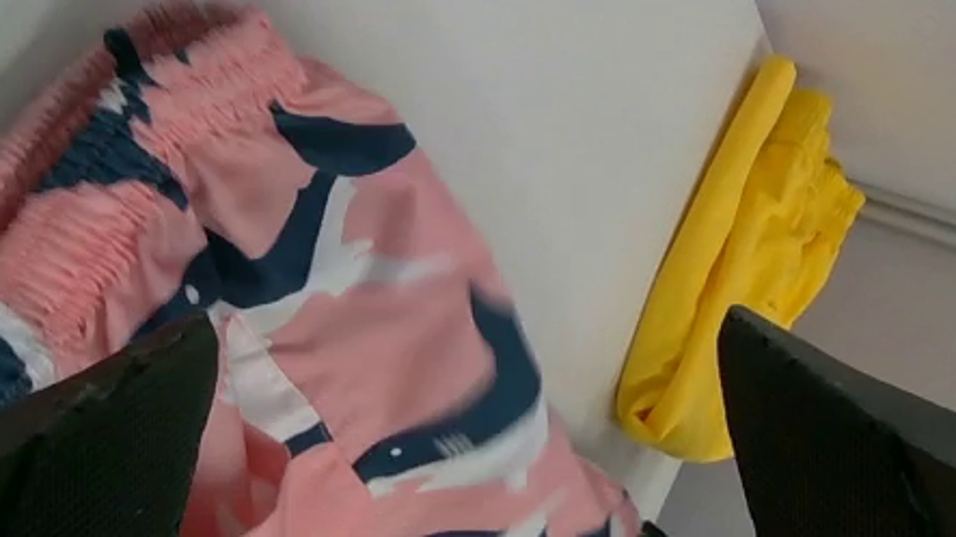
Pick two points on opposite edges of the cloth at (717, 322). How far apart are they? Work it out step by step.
Real size ≈ 26.0 cm
Edge pixels: (656, 444), (829, 99)
Size in the image = √((829 - 656)² + (444 - 99)²) = 386 px
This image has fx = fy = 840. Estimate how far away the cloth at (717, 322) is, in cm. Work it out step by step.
Distance from the camera = focal length × real size / size in the image = 840 × 26.0 / 386 = 56.6 cm
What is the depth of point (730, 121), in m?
0.53
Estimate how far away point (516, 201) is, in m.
0.35
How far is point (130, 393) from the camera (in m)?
0.11
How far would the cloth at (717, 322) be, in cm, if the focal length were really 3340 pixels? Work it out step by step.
Distance from the camera = focal length × real size / size in the image = 3340 × 26.0 / 386 = 225.0 cm
